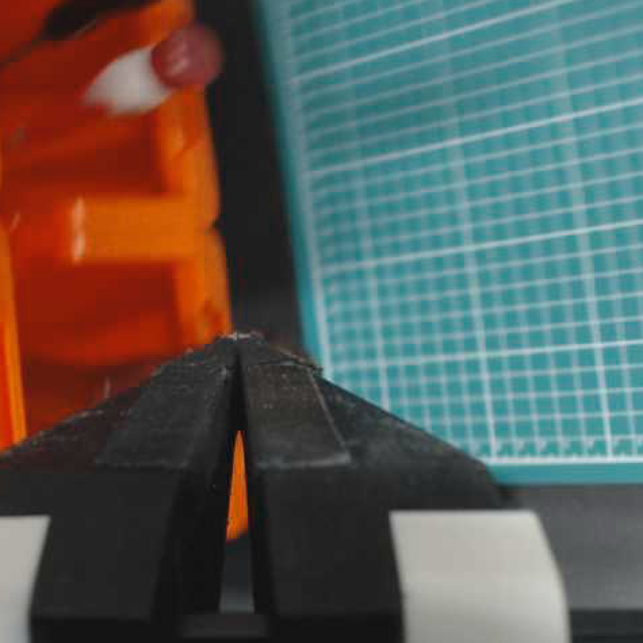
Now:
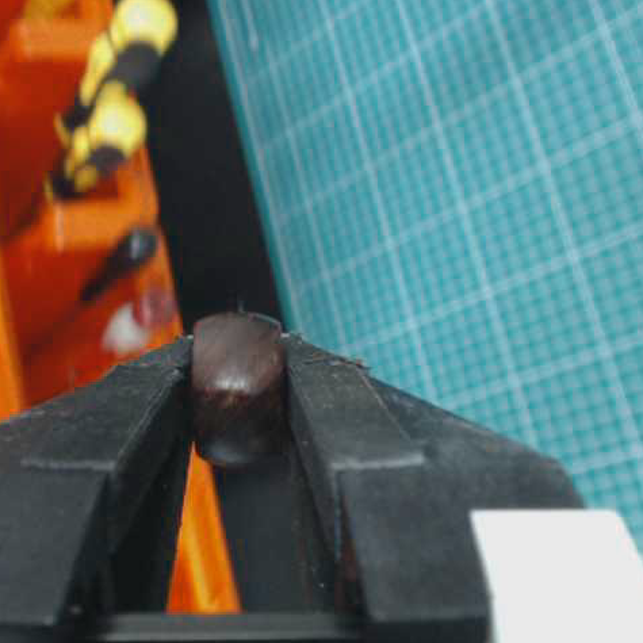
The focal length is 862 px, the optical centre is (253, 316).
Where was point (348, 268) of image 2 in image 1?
[365, 65]
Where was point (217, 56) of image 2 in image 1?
out of view
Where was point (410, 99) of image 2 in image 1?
out of view
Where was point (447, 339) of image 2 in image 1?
[484, 174]
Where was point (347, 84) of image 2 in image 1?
out of view
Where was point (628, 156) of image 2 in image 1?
out of view
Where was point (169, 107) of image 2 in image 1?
out of view
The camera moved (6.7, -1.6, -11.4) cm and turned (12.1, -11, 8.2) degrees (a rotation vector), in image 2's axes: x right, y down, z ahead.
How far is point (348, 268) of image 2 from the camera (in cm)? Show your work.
Same point in image 1: (365, 65)
Lens distortion: small
Corrected for the turn = (365, 65) rotated by (-12.1, 11, -8.2) degrees = (507, 222)
Parallax in x = 507 - 348 = 159 px
Pixels from centre = 507 - 253 = 254 px
Depth = (focal length · move right - pixels from centre · move ahead) / parallax = (862 · 6.7 - 254 · (-11.4)) / 159 = (5775.4 - (-2895.6)) / 159 = 8671 / 159 = 54.5 cm
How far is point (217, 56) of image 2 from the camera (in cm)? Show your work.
Same point in image 1: out of view, so can't triangulate
Depth by eye ≈ 63.8 cm
